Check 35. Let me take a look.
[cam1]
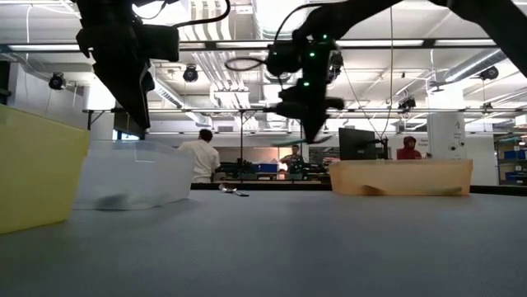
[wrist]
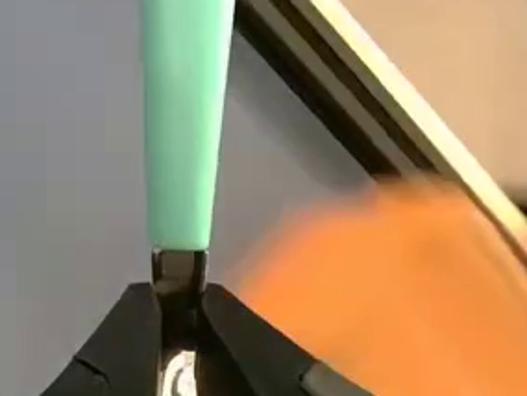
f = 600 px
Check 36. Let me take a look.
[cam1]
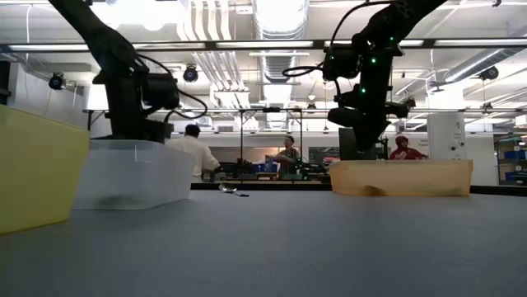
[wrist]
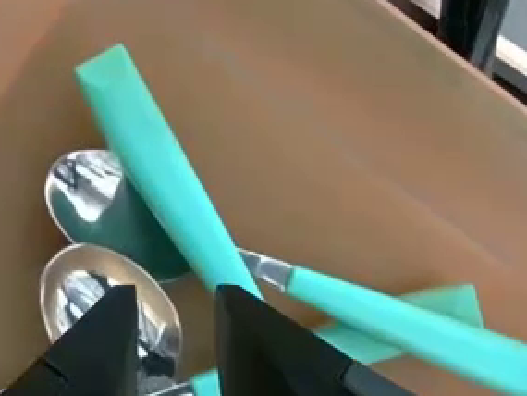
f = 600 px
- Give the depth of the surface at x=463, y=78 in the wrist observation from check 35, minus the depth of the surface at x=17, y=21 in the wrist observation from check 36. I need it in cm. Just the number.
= 120.3
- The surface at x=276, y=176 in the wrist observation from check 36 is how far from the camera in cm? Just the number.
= 22.2
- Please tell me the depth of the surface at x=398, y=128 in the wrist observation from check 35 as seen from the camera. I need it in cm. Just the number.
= 25.8
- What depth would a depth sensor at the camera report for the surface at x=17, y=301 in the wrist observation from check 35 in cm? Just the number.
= 19.8
